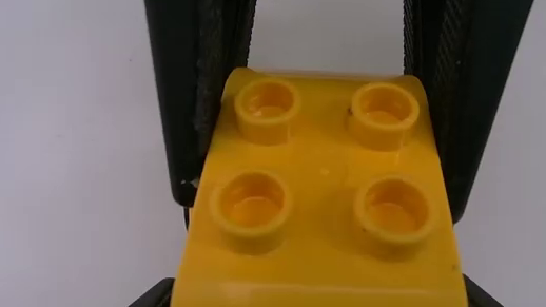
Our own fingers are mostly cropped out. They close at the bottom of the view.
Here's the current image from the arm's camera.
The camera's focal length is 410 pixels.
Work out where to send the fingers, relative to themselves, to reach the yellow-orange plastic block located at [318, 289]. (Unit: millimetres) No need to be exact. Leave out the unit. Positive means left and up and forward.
-1, +36, -33
